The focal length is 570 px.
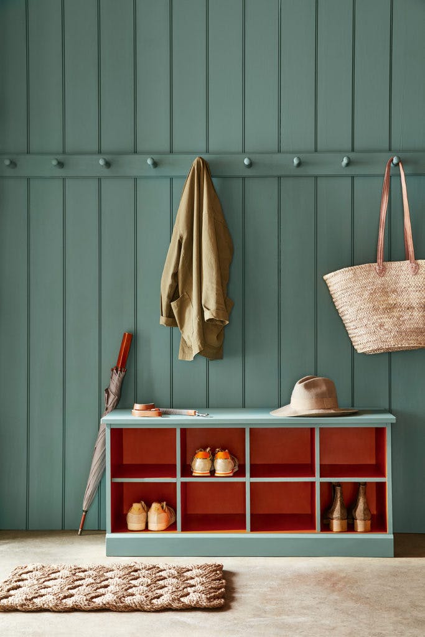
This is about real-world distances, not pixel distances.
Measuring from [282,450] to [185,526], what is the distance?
599 mm

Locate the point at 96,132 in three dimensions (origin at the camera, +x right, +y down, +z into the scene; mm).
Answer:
(-588, -938, 2902)

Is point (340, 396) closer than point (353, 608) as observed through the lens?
No

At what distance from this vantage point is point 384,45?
287 cm

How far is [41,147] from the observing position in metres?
2.91

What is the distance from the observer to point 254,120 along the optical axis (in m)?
2.88

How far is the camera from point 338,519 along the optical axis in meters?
2.55

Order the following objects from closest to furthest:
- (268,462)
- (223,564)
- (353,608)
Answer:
(353,608) < (223,564) < (268,462)

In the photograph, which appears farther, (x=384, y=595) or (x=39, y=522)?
(x=39, y=522)

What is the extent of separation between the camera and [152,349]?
288cm

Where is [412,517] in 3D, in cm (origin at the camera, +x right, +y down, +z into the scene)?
(98, 98, 282)

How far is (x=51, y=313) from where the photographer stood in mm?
2902

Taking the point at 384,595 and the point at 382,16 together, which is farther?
the point at 382,16

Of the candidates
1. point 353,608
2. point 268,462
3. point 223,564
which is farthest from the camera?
point 268,462

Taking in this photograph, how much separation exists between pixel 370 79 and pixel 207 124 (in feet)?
2.77

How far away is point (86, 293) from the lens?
2.90 m

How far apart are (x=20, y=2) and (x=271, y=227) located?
1.70 meters

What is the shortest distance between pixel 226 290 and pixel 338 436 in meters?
0.90

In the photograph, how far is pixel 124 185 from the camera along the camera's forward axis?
290cm

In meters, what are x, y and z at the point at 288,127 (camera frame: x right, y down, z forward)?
(0.38, -0.96, 2.88)

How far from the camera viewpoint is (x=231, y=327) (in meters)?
2.87

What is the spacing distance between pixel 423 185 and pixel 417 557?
5.73ft

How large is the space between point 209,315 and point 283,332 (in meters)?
0.44
